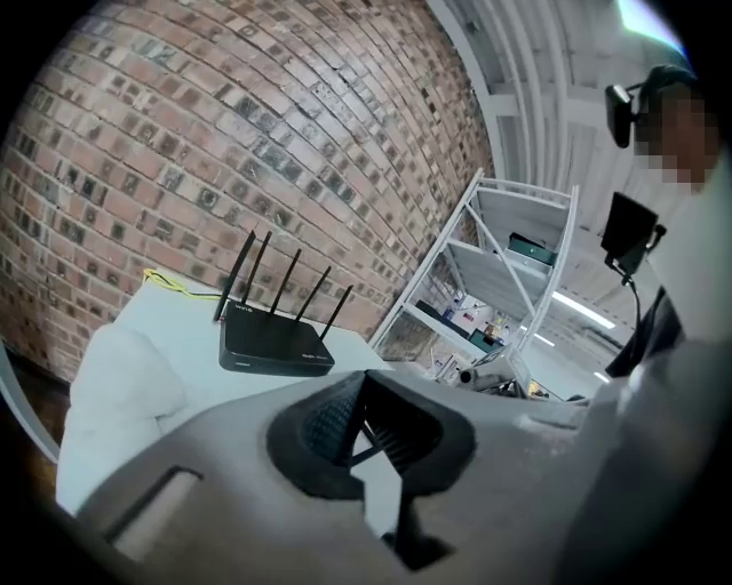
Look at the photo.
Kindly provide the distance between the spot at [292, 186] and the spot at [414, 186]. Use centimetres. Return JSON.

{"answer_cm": 51.8}

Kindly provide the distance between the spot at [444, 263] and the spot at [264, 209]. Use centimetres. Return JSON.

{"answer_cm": 107.8}

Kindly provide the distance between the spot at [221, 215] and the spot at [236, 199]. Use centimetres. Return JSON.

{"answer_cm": 5.6}

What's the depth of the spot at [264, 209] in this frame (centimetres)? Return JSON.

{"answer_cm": 40.5}

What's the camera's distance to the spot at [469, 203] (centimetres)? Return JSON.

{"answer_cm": 102.7}

